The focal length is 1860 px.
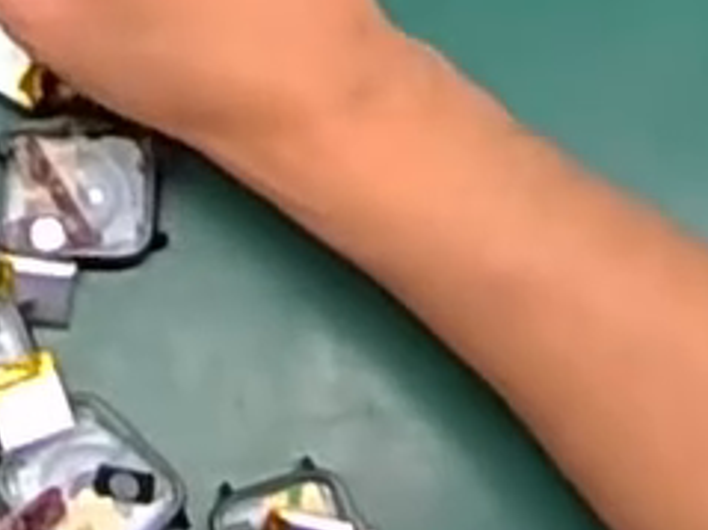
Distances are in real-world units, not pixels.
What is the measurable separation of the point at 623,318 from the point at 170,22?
0.415 feet

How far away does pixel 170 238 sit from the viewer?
50.2cm

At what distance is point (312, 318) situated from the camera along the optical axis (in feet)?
1.652

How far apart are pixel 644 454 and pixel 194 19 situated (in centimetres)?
14.6

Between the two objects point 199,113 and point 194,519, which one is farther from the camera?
point 194,519

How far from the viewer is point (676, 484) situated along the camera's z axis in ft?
1.451

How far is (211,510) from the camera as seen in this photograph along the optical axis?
480 mm

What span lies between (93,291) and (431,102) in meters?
0.107

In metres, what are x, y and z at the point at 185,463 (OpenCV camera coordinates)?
(-0.044, 0.052, 0.482)

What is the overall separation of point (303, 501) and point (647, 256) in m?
0.110

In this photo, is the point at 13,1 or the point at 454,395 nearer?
the point at 13,1

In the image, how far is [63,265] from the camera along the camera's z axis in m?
0.481

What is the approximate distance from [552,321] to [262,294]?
0.092m

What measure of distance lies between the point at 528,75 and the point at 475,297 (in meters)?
0.102

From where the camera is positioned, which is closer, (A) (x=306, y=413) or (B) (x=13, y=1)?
(B) (x=13, y=1)

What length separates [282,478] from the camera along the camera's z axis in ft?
1.593

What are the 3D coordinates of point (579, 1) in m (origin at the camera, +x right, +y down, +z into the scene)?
(0.062, -0.072, 0.523)

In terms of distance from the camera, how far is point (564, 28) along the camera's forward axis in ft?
1.719

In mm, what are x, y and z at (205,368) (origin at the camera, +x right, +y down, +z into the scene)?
(-39, 27, 492)

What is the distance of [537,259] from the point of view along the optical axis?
0.445 metres

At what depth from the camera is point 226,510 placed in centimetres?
48.1
